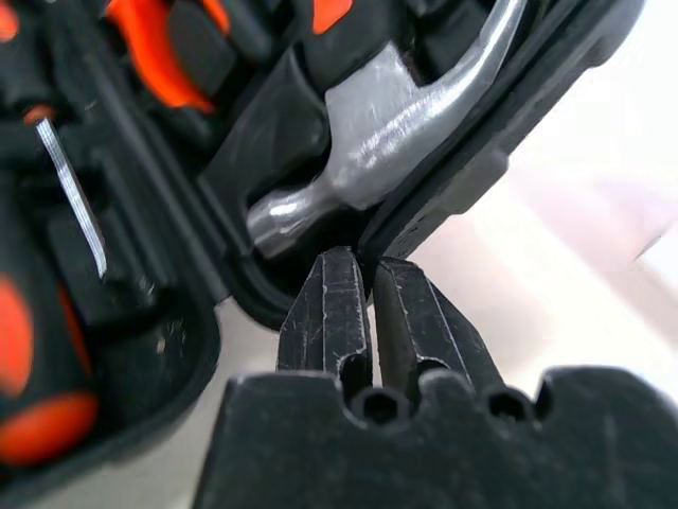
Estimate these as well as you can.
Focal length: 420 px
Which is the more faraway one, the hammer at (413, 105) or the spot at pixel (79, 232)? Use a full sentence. Of the hammer at (413, 105) and the spot at pixel (79, 232), the more distant from the viewpoint is the spot at pixel (79, 232).
